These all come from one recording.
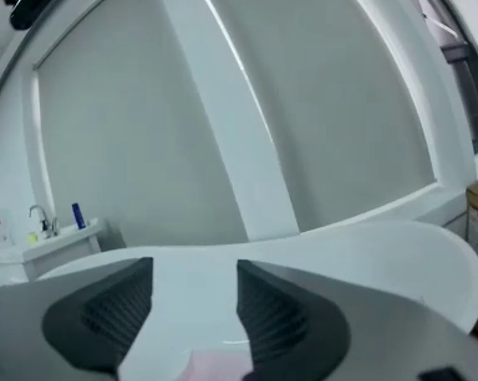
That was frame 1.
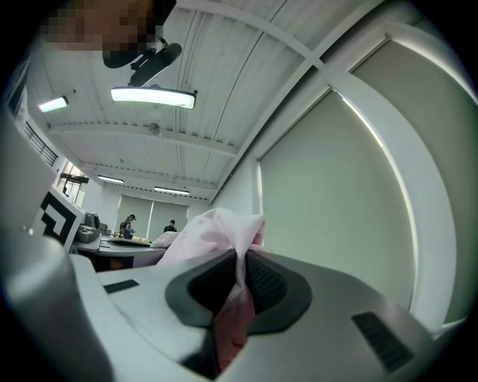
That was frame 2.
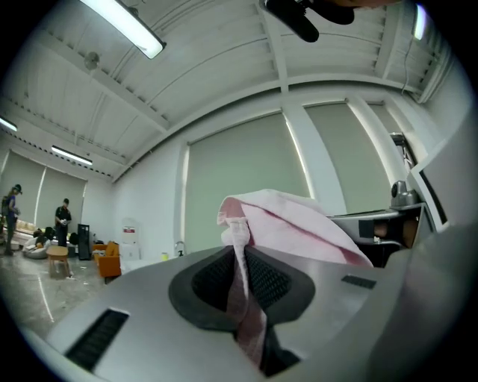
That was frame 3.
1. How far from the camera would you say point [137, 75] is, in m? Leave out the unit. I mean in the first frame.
0.878
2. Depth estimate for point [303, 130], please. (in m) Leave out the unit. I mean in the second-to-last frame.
1.134
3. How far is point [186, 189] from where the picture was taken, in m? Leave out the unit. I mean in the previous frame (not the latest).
3.967
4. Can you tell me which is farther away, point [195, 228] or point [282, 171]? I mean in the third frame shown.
point [195, 228]
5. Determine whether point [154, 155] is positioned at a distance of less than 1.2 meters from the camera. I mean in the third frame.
No.
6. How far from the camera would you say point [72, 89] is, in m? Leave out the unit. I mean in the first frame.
0.944
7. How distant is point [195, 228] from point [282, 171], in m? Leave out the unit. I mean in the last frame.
1.222
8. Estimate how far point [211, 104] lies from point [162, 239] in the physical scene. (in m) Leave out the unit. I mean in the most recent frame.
1.948
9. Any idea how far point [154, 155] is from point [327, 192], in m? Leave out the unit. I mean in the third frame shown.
2.789
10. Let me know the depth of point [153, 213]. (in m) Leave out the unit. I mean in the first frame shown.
1.007
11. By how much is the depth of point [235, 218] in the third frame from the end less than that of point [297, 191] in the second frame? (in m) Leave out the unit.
0.190
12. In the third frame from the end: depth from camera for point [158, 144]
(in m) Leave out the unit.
0.934
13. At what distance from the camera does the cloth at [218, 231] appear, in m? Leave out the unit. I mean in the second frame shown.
0.125
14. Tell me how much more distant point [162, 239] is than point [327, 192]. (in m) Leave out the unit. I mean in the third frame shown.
0.512
